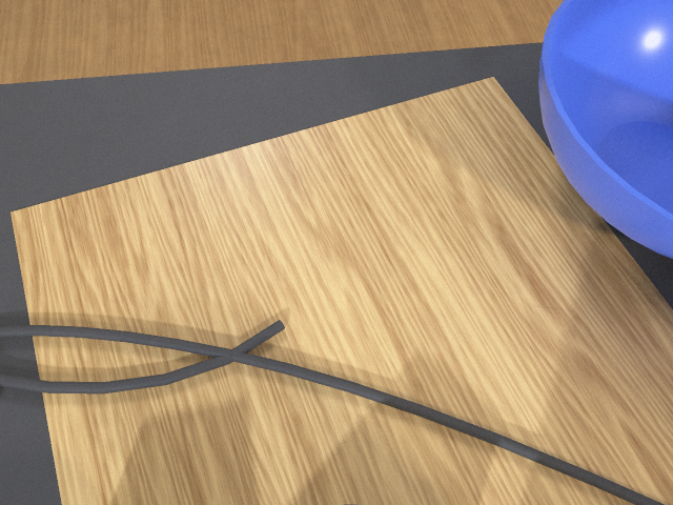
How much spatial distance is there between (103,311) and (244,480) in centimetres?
9.4

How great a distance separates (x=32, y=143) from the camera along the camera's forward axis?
27.7cm

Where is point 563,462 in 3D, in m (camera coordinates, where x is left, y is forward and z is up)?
(-0.089, 0.212, -0.082)

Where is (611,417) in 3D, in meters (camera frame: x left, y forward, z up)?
(-0.115, 0.226, -0.069)

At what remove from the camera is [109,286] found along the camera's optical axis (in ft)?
0.790

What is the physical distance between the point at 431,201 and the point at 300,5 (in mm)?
1598

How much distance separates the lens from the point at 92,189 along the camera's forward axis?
0.870 ft

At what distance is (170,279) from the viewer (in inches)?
9.62

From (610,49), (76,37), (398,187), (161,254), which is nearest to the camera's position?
(161,254)

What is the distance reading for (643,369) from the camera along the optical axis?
237mm

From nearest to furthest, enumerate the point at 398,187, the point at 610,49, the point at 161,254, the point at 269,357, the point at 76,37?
the point at 269,357
the point at 161,254
the point at 398,187
the point at 610,49
the point at 76,37

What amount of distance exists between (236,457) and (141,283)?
0.088 meters

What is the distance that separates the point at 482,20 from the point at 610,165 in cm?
160.1

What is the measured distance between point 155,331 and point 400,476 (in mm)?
117

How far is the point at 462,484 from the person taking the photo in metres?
0.210

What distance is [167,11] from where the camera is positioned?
1632 mm

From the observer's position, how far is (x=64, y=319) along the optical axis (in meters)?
0.232

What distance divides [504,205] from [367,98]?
0.322ft

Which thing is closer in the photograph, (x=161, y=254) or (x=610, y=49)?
(x=161, y=254)

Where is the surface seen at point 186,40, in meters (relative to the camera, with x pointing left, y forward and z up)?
(0.435, 1.575, 0.615)

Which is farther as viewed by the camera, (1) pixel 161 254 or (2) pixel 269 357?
(1) pixel 161 254

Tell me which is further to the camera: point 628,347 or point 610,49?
point 610,49

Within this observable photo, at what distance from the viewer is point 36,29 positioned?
5.109 ft
